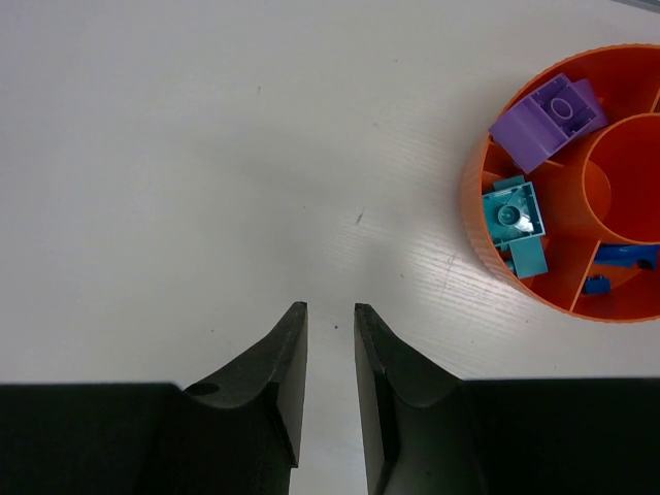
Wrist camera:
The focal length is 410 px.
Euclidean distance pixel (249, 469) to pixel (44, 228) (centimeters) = 39.6
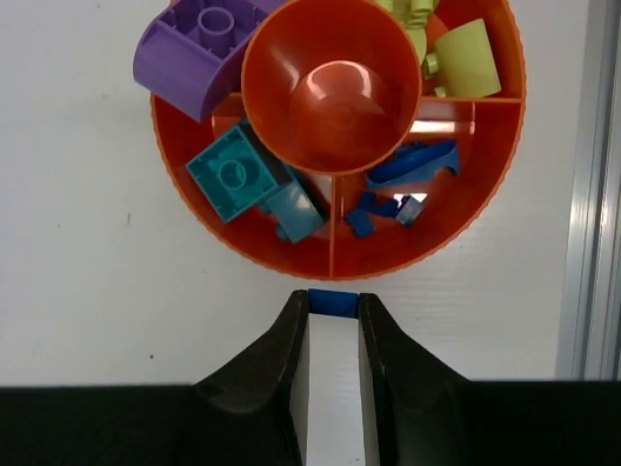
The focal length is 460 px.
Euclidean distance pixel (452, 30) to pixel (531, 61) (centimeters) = 9.0
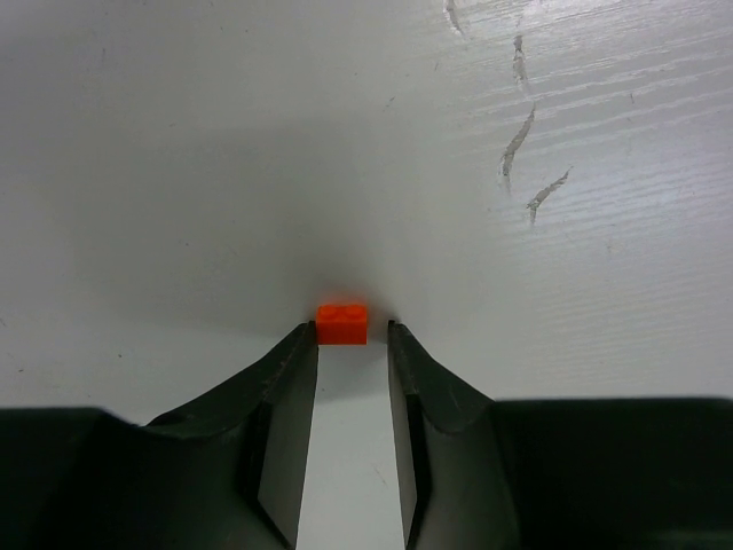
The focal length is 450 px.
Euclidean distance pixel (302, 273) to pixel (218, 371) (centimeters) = 5.5
